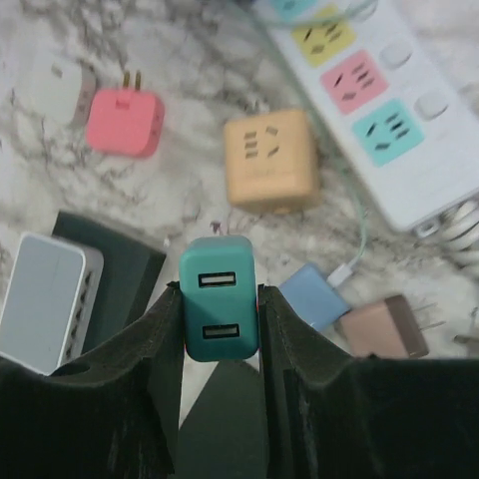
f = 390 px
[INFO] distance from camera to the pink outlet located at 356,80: 260 mm
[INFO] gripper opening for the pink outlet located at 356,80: 34 mm
